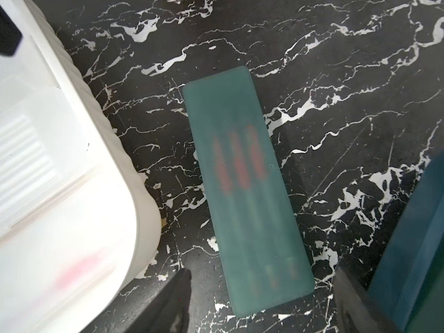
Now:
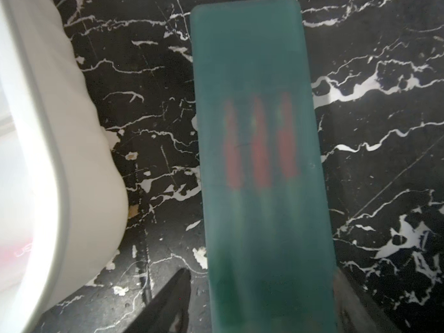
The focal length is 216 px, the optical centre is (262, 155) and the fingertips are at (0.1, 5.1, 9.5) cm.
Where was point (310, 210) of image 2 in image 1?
[277, 196]
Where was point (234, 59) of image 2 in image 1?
[213, 110]
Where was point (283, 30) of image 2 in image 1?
[241, 87]
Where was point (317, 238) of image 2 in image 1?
[285, 213]
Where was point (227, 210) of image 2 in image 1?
[225, 207]
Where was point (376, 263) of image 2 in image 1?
[332, 224]
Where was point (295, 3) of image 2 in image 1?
[246, 69]
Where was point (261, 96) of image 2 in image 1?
[235, 130]
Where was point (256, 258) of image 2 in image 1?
[248, 232]
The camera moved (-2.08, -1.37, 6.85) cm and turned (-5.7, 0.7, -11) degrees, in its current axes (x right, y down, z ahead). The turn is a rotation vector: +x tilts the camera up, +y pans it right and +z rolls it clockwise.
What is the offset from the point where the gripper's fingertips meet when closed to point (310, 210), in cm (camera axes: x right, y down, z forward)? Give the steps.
Same point in image 1: (277, 196)
Lens distortion: small
Without the rotation = (277, 196) rotated by (5.7, -0.7, 11) degrees = (268, 176)
Parallax in x = 268 - 310 = -42 px
Pixels from centre = 268 - 262 = 6 px
Depth = (focal length * move right - pixels from centre * move ahead) / parallax = (216 * (-2.08) - 6 * 6.85) / (-42) = (-449.28 - 41.1) / (-42) = -490.38 / (-42) = 11.7 cm
Right of the camera ≈ 2.6 cm
Down from the camera ≈ 2.8 cm
From the fingertips = (right, down, depth) - fingertips = (2.6, 2.8, 11.7) - (0.1, 5.1, 9.5) = (2.5, -2.3, 2.2) cm
Between the fingers? no
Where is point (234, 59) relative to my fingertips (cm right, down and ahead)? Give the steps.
Same point in image 1: (213, 110)
Lens distortion: small, but non-square pixels can throw off triangulation
Depth by eye ≈ 12.5 cm
Right of the camera ≈ -1.6 cm
Down from the camera ≈ -5.2 cm
From the fingertips = (right, down, depth) - fingertips = (-1.6, -5.2, 12.5) - (0.1, 5.1, 9.5) = (-1.7, -10.3, 3.0) cm
Between the fingers? no
